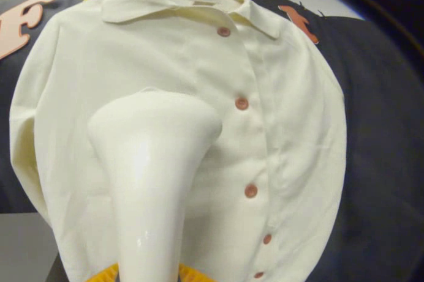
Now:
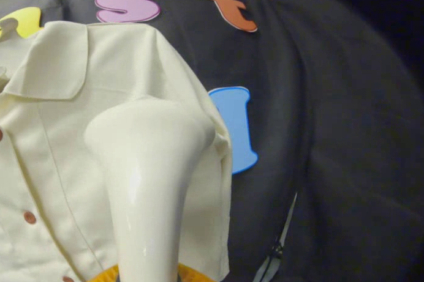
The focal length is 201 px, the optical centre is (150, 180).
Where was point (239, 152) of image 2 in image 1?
hidden
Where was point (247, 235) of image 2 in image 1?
hidden
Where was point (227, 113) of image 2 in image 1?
hidden
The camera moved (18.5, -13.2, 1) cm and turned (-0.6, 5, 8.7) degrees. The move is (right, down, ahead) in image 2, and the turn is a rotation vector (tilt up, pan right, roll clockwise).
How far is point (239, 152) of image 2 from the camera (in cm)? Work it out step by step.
Same point in image 1: hidden, so can't triangulate
Depth ≈ 57.5 cm
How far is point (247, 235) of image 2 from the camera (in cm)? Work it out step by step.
Same point in image 1: hidden, so can't triangulate
Depth ≈ 70.7 cm
